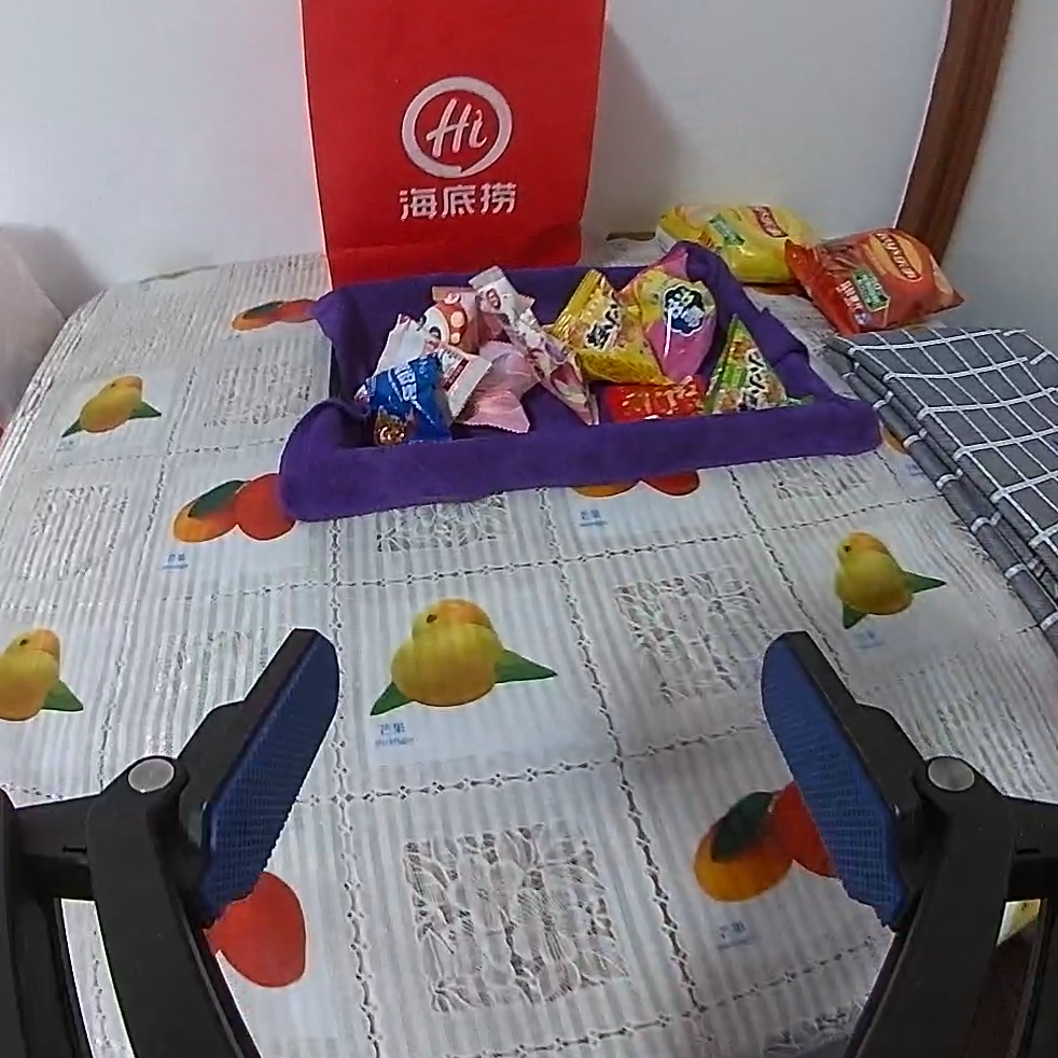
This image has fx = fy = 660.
If this photo were cut into a left photo and a right photo, which one, left or right, would the red chip bag seen at column 881, row 278 mostly be missing from?
left
If the hand sits mid-frame, which side of it, right or left, has less room to spare because of the purple tray seen at column 331, row 468?
left
